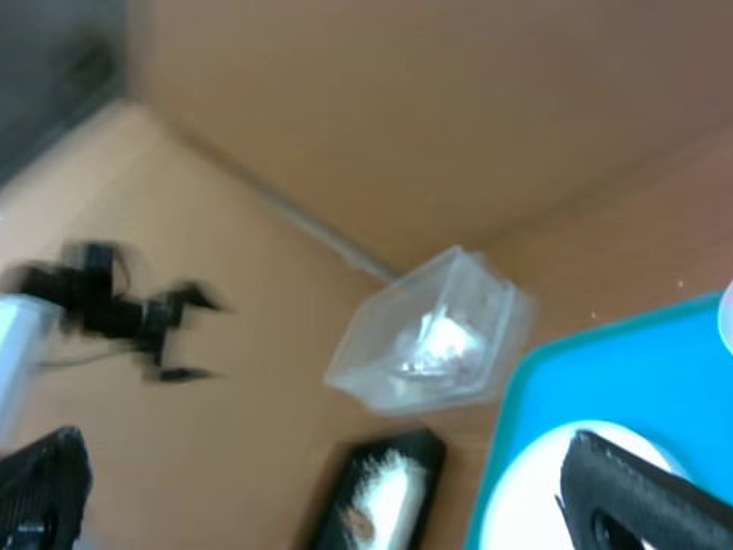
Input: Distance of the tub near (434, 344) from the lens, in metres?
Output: Approximately 0.662 metres.
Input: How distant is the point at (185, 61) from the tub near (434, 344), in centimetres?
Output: Somewhere around 66.0 centimetres.
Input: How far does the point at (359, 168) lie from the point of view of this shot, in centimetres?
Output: It's about 90.1 centimetres away.
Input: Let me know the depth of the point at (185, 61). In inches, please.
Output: 33.9 inches, roughly.
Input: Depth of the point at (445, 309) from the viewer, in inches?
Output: Roughly 26.7 inches from the viewpoint.
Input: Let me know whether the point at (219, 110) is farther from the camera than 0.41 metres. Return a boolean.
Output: True
